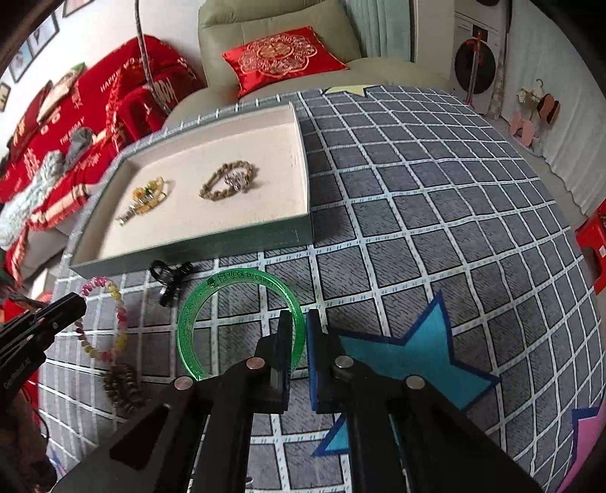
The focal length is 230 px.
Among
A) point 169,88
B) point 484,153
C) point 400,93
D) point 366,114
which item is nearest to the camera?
point 484,153

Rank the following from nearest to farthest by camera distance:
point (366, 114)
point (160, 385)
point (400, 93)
point (160, 385)
point (366, 114)
point (400, 93)

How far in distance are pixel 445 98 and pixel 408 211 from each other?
35.9cm

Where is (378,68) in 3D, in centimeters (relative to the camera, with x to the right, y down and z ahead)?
(30.0, -69.7, 60.2)

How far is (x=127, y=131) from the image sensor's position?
62.3cm

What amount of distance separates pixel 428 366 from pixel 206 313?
6.41 inches

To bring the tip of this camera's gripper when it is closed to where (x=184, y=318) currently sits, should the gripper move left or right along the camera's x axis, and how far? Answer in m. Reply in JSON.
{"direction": "left", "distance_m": 0.072}

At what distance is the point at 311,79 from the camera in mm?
603

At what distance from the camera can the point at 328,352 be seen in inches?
3.21

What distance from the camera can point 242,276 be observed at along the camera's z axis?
0.14 metres

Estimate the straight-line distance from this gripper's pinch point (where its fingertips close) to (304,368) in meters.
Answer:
0.03

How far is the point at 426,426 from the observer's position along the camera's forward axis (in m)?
0.04

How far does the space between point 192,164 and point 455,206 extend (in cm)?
31.0

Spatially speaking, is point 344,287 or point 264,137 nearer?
point 344,287

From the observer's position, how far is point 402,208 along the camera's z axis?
187 millimetres

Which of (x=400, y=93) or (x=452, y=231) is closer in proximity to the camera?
(x=452, y=231)

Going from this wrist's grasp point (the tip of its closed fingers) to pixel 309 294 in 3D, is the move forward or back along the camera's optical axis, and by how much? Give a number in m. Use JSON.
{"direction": "forward", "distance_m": 0.032}

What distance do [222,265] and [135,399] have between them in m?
0.14

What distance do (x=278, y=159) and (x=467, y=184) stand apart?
0.21 meters

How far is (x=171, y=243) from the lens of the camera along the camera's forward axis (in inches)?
6.34

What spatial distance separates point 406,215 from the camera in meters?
0.18

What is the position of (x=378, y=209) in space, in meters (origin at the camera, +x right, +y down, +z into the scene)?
(0.070, -0.043, 0.190)

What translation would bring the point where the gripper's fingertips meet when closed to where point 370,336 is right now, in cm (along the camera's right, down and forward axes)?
(4.7, 1.4, 1.2)

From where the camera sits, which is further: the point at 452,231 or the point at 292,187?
the point at 292,187

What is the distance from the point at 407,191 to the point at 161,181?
11.28 inches

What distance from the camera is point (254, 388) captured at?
0.07 m

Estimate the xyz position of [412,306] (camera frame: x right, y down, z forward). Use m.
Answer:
(0.080, 0.033, 0.145)
